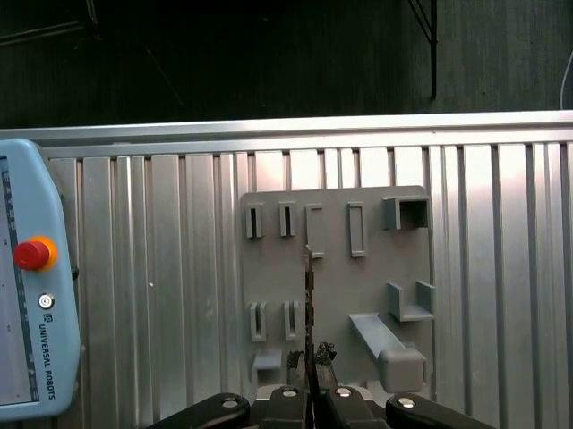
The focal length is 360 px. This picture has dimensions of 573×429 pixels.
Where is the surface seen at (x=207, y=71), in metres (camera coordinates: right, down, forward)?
(-0.268, -0.511, 1.216)

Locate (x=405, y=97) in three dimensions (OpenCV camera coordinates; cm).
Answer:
(41.1, -41.7, 121.2)

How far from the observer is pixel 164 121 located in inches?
47.94

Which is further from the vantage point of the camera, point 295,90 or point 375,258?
point 295,90

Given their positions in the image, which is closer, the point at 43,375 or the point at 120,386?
the point at 43,375

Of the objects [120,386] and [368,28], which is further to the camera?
[368,28]

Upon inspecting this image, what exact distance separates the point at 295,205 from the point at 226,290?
12.5cm

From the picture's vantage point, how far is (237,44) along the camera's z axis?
1217 millimetres

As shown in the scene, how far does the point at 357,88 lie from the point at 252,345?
1.045 m

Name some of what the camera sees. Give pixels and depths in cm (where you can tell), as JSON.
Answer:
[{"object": "light blue control pendant", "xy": [28, 357], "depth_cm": 37.0}, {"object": "ribbed metal bench", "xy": [161, 296], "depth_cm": 40.3}, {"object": "red button", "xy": [29, 256], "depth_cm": 34.5}, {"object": "gray holder plate", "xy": [336, 269], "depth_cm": 39.4}, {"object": "ram", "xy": [309, 286]}]

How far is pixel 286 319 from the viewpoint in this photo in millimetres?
374

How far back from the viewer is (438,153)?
401 millimetres

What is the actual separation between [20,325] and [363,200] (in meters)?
0.391

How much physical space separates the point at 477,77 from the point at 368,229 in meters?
1.125

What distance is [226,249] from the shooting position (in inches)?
15.79

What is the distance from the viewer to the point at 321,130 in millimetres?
401

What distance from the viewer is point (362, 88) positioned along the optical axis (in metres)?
1.212

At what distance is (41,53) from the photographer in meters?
1.233
